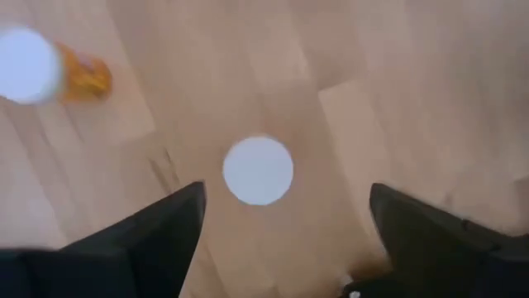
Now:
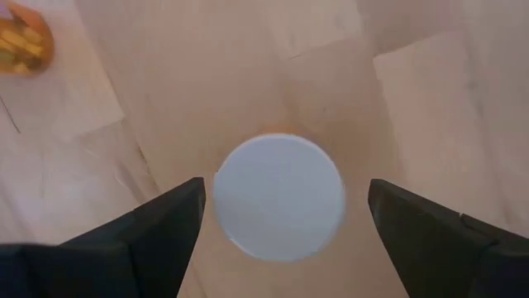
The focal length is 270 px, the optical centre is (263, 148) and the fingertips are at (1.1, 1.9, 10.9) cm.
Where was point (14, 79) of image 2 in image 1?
[84, 106]
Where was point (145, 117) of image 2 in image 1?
[170, 129]
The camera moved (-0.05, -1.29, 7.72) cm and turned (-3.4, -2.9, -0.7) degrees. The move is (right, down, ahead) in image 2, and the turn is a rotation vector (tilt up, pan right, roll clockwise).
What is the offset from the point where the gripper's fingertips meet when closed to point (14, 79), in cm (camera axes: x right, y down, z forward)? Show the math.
Same point in image 1: (84, 106)
Lens distortion: small
Without the rotation = (84, 106) rotated by (3.4, 2.9, 0.7) degrees = (102, 89)
Shift in x = 102 - 14 = 88 px
Pixels from centre = 102 - 263 = -161 px
Depth = (focal length · move right - pixels from centre · move ahead) / shift = (270 · (-0.05) - (-161) · 7.72) / 88 = (-13.5 - (-1242.92)) / 88 = 1229.42 / 88 = 14.0 cm
Right of the camera ≈ -13.1 cm
Down from the camera ≈ -3.6 cm
Offset = (right, down, depth) - fingertips = (-13.1, -3.6, 14.0) - (1.1, 1.9, 10.9) = (-14.2, -5.5, 3.1) cm
If I closed now, would that point be between the fingertips? no
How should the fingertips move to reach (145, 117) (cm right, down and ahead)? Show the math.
Same point in image 1: (170, 129)
Lens distortion: small
Without the rotation = (170, 129) rotated by (3.4, 2.9, 0.7) degrees = (185, 112)
Shift in x = 185 - 145 = 40 px
Pixels from centre = 185 - 263 = -78 px
Depth = (focal length · move right - pixels from centre · move ahead) / shift = (270 · (-0.05) - (-78) · 7.72) / 40 = (-13.5 - (-602.16)) / 40 = 588.66 / 40 = 14.7 cm
Right of the camera = (x - centre x) · depth / focal length = (145 - 263) · 14.7 / 270 = -6.4 cm
Down from the camera = (y - centre y) · depth / focal length = (117 - 148) · 14.7 / 270 = -1.7 cm
Offset = (right, down, depth) - fingertips = (-6.4, -1.7, 14.7) - (1.1, 1.9, 10.9) = (-7.5, -3.6, 3.8) cm
If I closed now, would that point be between the fingertips? no
